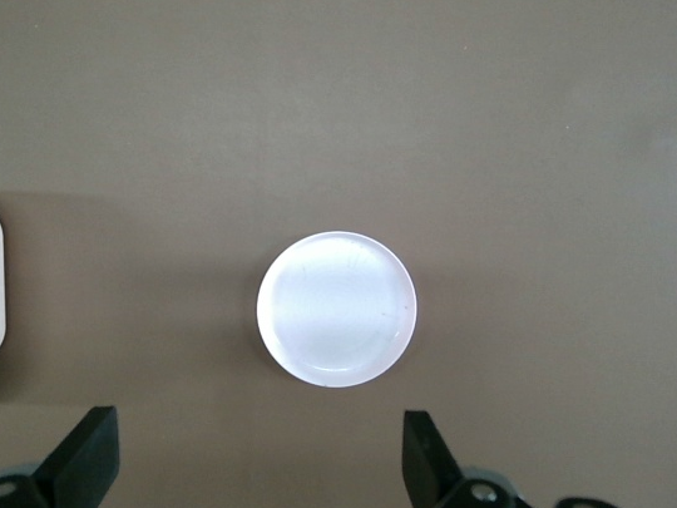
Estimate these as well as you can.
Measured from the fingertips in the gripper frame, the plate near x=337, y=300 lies 62 mm to the right, 53 mm down and 409 mm forward.
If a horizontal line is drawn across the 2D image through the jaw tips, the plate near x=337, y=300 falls above it.
